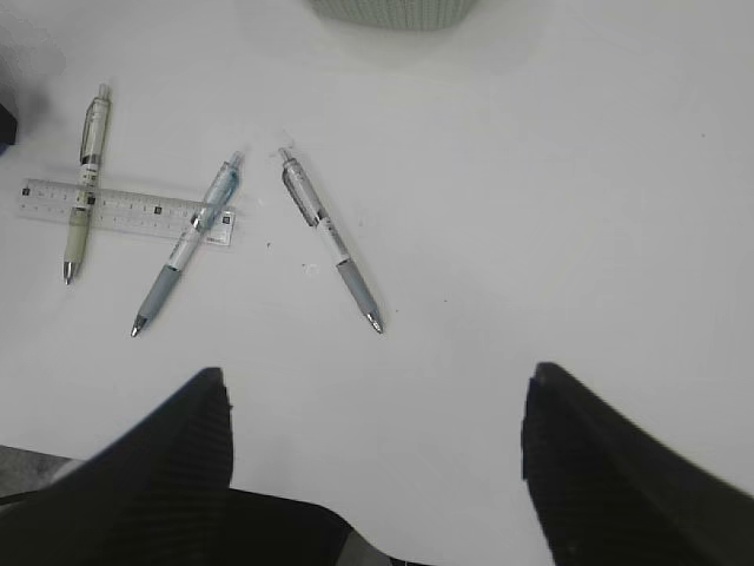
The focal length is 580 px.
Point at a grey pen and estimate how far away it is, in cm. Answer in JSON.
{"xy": [297, 182], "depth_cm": 40.8}
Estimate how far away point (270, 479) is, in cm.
39.7
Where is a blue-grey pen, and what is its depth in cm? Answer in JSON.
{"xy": [226, 182], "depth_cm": 41.5}
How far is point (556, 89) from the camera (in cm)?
40.5
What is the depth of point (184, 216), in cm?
41.8
